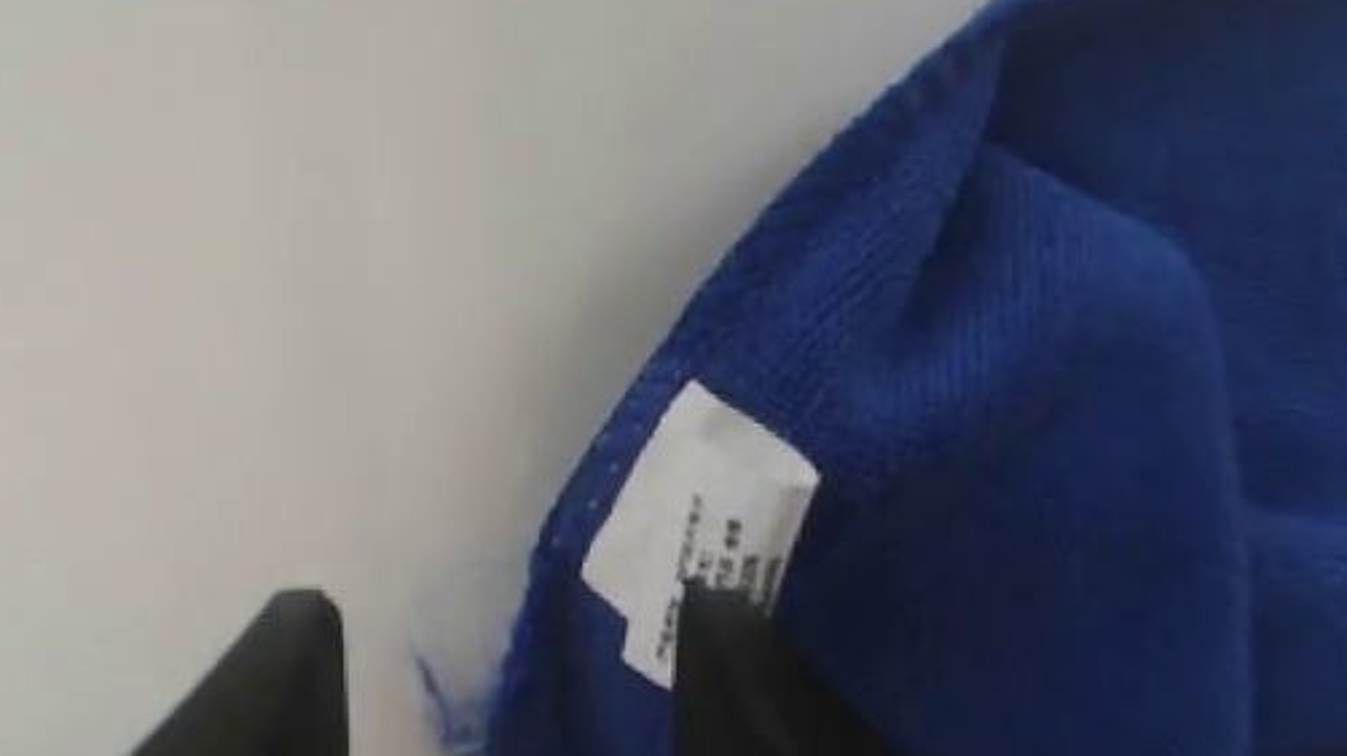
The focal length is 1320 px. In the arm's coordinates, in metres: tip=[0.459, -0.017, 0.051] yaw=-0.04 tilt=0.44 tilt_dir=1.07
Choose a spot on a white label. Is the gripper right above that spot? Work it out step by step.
White label: at (717, 526)
Where the gripper would land: (441, 612)
Offset right in the picture: about 0.029 m
Offset up in the picture: about 0.011 m
Picture right, in the arm's axes = (cos(yaw), sin(yaw)) = (cos(-0.04), sin(-0.04)) = (0.999, -0.040)
Picture up, in the arm's axes = (-sin(yaw), cos(yaw)) = (0.040, 0.999)
Move = offset right * picture right + offset up * picture up = 0.029 * (0.999, -0.040) + 0.011 * (0.040, 0.999) = (0.029, 0.010) m
Target = tip + move = (0.459, -0.017) + (0.029, 0.010) = (0.488, -0.007) m
Length of the move = sqrt(0.029^2 + 0.010^2) = 0.031 m
Lined up (within 0.02 m)? 0.031 >= 0.02, so no
